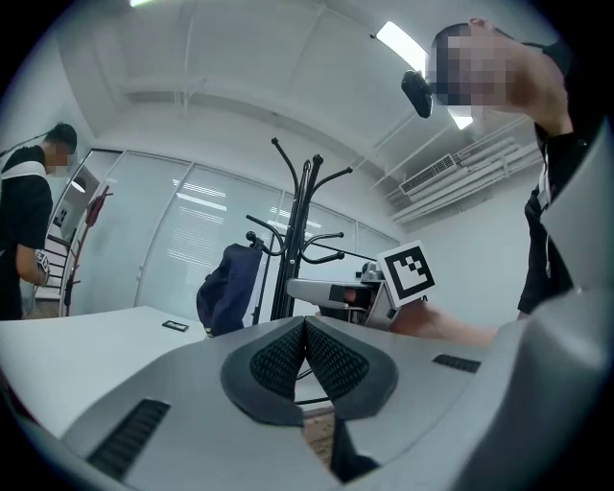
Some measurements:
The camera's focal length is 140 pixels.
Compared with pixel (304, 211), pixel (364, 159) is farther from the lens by 5.5 feet.
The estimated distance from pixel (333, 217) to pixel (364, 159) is 3.8 feet.
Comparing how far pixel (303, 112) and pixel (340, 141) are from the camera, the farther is pixel (340, 141).
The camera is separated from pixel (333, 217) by 6.1 feet.
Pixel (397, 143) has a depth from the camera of 5.6 feet.
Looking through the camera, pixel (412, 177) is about 5.9 feet away.
